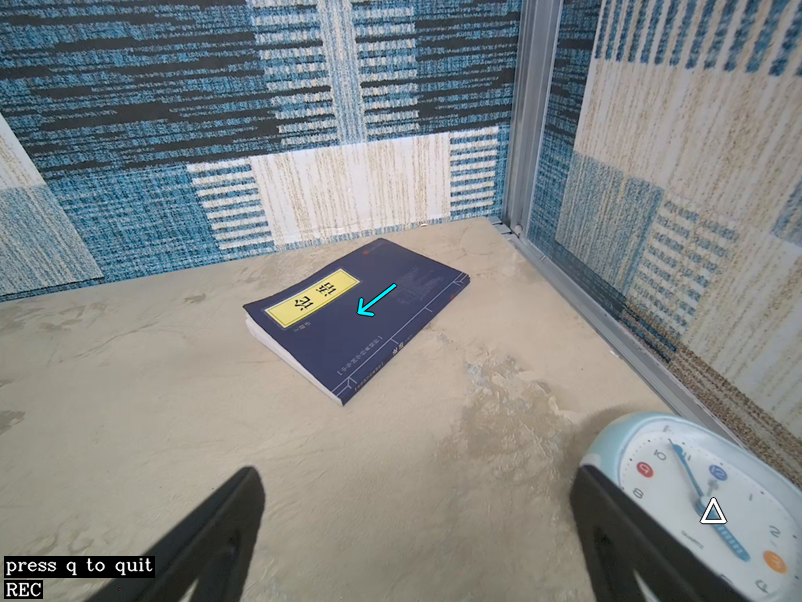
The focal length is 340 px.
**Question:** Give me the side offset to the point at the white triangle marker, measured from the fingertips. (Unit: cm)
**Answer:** 14.1 cm to the right.

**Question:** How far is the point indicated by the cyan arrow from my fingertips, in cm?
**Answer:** About 24.8 cm.

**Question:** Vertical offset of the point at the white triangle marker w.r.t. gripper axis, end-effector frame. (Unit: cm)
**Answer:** 6.9 cm down.

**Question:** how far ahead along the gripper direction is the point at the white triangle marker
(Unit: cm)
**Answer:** About 4.1 cm.

